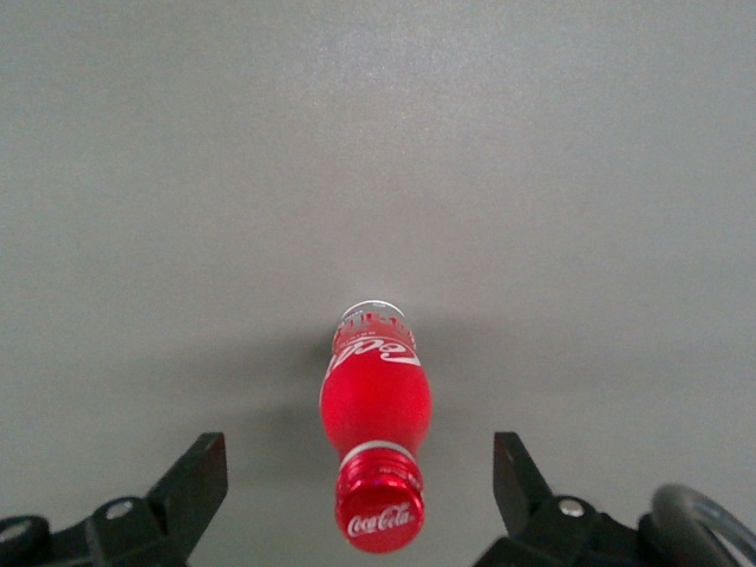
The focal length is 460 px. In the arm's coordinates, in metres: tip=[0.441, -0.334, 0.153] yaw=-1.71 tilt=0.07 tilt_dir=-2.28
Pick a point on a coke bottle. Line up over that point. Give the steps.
Coke bottle: pixel (373, 392)
Where the gripper would land: (354, 440)
Offset right in the picture: about 0.007 m
Offset up in the picture: about 0.009 m
Picture right, in the arm's axes = (cos(yaw), sin(yaw)) = (cos(-1.71), sin(-1.71)) = (-0.139, -0.990)
Picture up, in the arm's axes = (-sin(yaw), cos(yaw)) = (0.990, -0.139)
Move = offset right * picture right + offset up * picture up = 0.007 * (-0.139, -0.990) + 0.009 * (0.990, -0.139) = (0.008, -0.008) m
Target = tip + move = (0.441, -0.334) + (0.008, -0.008) = (0.449, -0.342) m
Distance to move = sqrt(0.008^2 + (-0.008)^2) = 0.011 m
Lined up already (within 0.02 m)? 0.011 < 0.02, so yes
